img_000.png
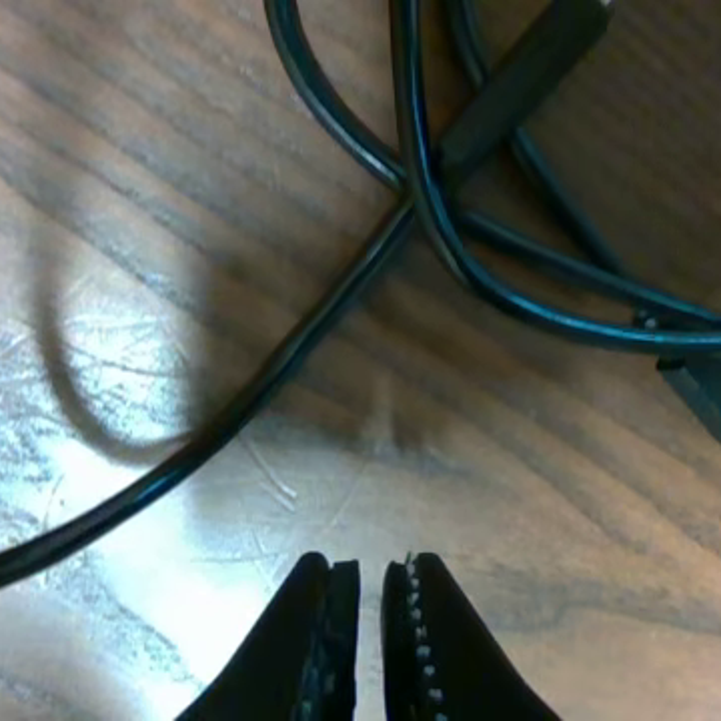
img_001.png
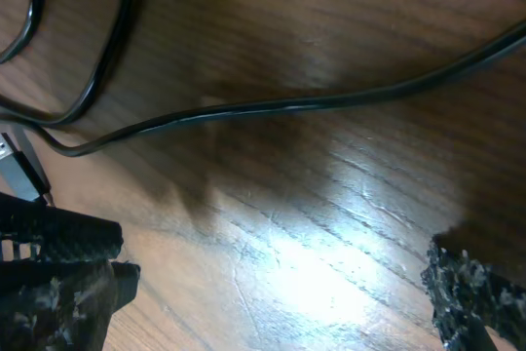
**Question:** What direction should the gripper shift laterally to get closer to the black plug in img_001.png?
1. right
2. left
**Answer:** 2

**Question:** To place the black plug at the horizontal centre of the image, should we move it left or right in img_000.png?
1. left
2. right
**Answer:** 1

